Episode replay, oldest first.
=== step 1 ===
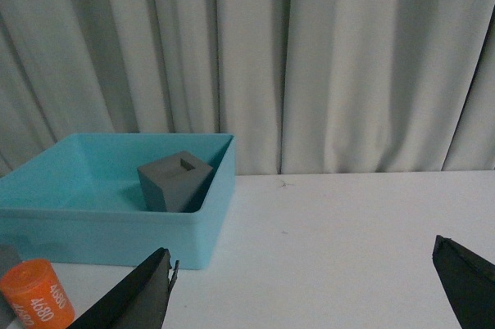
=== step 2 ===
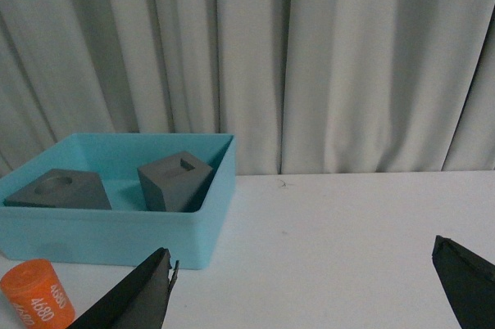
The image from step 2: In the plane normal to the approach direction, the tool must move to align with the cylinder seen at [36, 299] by 9.5 in to the left and 8.1 in down.
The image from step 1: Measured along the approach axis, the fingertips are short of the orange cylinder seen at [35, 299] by 5.8 in.
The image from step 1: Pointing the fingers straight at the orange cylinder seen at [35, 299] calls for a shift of 9.5 in to the left and 8.1 in down.
